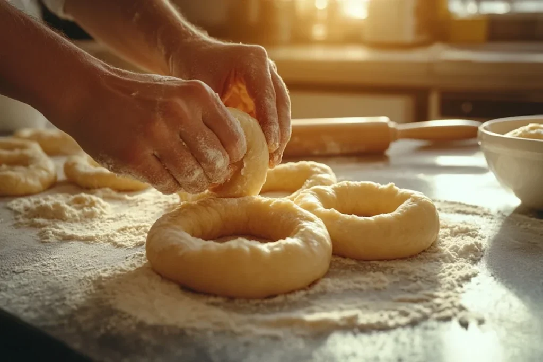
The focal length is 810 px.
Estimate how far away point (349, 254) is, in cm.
63.4
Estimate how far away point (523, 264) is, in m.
0.632
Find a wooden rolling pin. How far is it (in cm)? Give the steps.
Pixel: (368, 134)
Endpoints: (290, 139), (478, 126)
Apparent span = sqrt((478 - 290)^2 + (139 - 126)^2) = 188 px
Physical span ≈ 22.0 cm
Distance from the camera = focal length * physical span / apparent span = 810 * 22.0 / 188 = 94.8 cm
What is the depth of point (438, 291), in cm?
58.4
